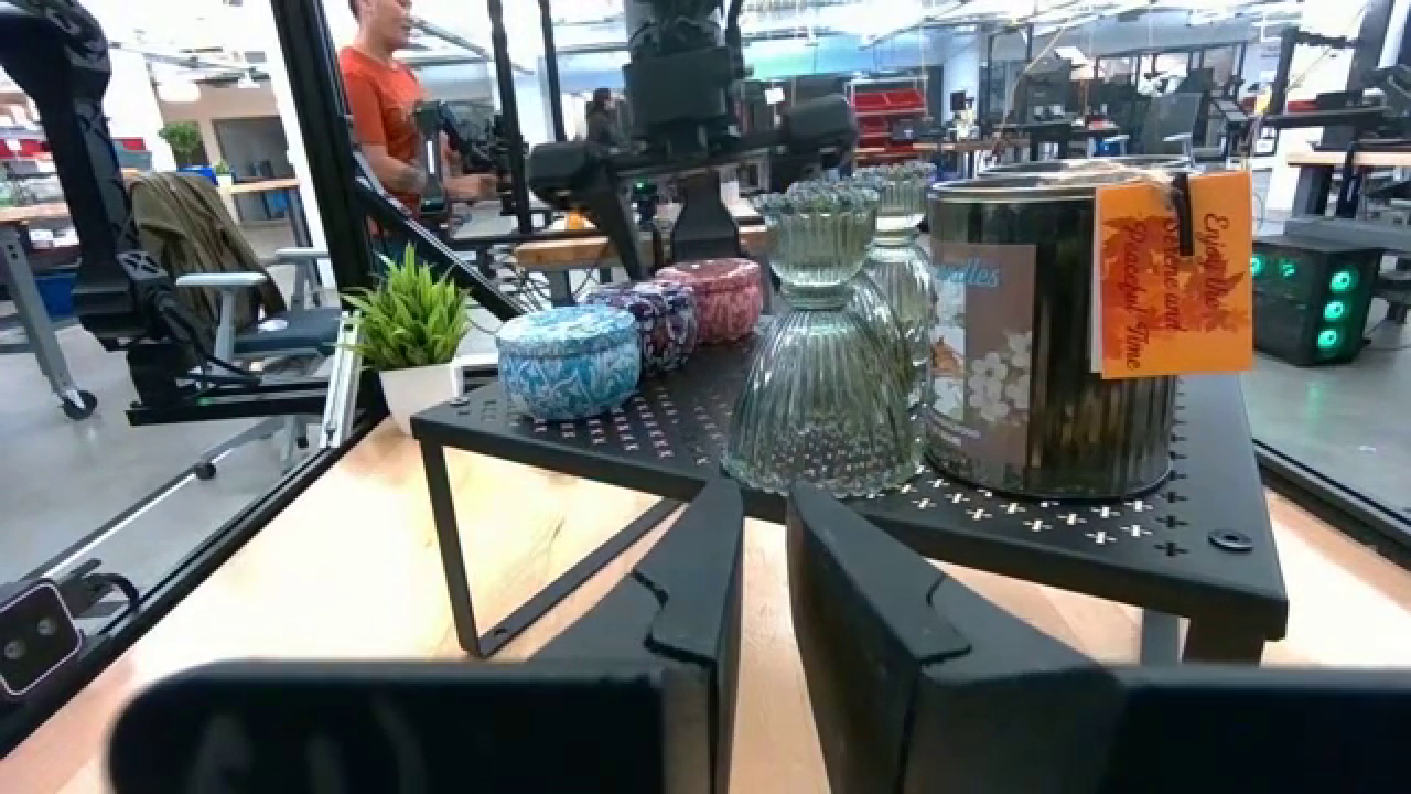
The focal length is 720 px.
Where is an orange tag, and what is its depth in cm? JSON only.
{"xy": [1173, 307], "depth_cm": 18.2}
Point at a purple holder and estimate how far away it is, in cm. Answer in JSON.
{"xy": [658, 301], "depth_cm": 34.8}
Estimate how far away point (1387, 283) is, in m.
3.493
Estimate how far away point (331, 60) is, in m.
0.661
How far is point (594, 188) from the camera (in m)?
0.412
